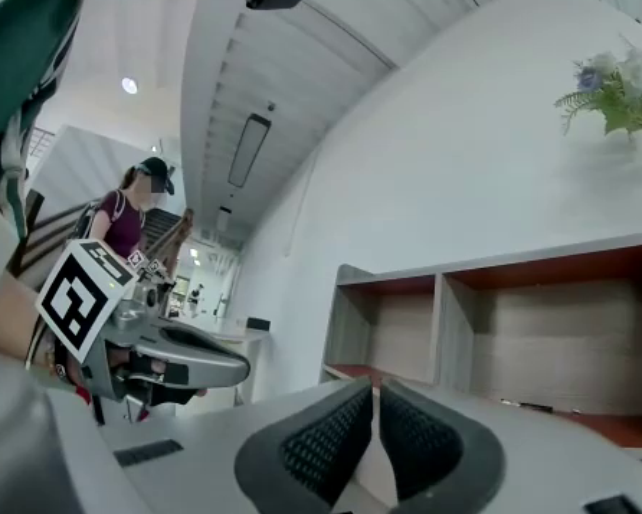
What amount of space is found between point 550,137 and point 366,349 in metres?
0.673

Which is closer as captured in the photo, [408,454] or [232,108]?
[408,454]

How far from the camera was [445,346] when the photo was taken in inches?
9.87

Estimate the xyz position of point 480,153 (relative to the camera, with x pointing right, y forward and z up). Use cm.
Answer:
(37.4, 41.2, 26.5)

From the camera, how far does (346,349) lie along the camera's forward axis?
1.732 feet

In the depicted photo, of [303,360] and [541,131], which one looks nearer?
[541,131]

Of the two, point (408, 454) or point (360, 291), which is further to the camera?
point (360, 291)

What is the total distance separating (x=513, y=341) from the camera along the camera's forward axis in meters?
0.232

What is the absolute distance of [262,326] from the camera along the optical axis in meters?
1.504

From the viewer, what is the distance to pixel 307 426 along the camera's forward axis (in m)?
0.056

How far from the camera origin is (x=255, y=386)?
4.649 feet

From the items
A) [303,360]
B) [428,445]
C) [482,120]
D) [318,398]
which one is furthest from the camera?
[303,360]

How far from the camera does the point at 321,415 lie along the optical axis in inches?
2.45

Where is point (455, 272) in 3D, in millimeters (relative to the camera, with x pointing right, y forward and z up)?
(180, 254, -21)

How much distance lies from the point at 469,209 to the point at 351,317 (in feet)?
1.286

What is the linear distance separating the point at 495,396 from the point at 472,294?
172mm

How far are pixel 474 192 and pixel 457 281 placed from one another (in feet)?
0.875

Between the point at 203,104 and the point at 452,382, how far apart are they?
289.8 centimetres

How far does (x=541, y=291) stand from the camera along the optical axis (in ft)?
0.693

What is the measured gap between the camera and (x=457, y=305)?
0.881ft

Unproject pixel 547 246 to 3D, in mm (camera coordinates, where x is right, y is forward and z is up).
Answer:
(369, 237, 23)

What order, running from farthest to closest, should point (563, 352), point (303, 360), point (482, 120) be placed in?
point (303, 360)
point (482, 120)
point (563, 352)

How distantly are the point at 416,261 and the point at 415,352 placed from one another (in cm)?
21.9
